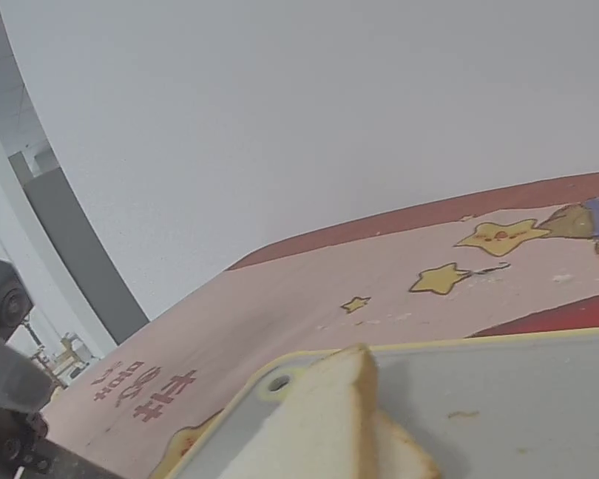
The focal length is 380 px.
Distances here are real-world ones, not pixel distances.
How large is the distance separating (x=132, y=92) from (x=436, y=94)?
0.547m

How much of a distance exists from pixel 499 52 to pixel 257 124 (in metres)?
0.320

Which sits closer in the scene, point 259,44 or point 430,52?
point 430,52

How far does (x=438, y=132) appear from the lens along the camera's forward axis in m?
0.390

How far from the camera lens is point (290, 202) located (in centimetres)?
56.3

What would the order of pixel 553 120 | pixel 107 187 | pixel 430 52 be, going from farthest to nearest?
pixel 107 187
pixel 430 52
pixel 553 120

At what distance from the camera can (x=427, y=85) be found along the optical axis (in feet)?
1.240

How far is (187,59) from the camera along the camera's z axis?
1.895 feet

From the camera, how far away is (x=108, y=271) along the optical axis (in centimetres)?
113.8

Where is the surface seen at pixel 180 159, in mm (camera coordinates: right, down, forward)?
(-201, -139, 681)

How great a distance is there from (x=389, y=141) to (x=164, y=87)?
398mm

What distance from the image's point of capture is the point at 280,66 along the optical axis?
1.583 feet

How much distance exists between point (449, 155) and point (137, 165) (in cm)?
60.7

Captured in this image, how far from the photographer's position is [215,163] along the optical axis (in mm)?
630

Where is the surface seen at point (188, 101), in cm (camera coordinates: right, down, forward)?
(-17.4, -21.4, 61.3)

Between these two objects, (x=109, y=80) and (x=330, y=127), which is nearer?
(x=330, y=127)

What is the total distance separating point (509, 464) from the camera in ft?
0.297

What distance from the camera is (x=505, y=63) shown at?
1.052ft

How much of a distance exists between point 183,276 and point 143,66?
419 millimetres

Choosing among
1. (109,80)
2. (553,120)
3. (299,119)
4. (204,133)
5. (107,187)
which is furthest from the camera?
(107,187)

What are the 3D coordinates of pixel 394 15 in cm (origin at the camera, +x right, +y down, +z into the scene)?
(8.1, -23.0, 37.1)

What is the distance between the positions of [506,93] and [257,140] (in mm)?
329

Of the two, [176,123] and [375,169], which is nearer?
[375,169]
